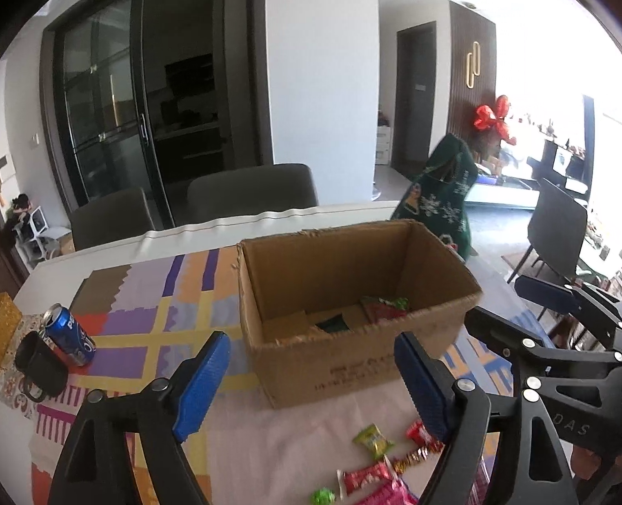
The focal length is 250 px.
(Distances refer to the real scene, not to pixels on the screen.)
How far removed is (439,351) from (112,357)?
0.500 m

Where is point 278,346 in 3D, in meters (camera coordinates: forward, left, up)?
(0.172, 0.024, -0.068)

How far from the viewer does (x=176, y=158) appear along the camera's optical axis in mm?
2833

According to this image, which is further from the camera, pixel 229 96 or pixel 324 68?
pixel 229 96

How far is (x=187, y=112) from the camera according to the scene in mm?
2723

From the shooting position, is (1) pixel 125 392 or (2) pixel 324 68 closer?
(1) pixel 125 392

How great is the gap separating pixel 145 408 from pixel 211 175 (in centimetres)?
69.2

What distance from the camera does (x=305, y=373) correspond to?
204mm

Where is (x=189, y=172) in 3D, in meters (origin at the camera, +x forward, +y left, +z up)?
(2.977, 1.617, 1.092)

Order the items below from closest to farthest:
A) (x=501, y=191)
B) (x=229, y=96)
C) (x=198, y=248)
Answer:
(x=198, y=248), (x=229, y=96), (x=501, y=191)

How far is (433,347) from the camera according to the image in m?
0.244

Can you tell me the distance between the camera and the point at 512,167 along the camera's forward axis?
2.250 m

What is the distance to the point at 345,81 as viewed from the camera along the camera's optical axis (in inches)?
43.92

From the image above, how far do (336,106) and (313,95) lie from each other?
140 millimetres

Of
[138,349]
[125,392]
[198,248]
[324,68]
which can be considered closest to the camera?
[125,392]

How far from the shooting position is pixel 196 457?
0.197 m

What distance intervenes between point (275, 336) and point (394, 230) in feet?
0.716

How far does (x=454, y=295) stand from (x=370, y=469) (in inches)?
8.58

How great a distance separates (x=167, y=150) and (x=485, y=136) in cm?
380.7

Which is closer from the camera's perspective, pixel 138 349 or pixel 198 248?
pixel 138 349

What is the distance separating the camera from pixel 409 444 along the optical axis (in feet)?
0.693

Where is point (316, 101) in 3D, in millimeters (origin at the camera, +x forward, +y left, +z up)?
(1165, -30, 806)

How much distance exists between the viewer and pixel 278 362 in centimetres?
18.4
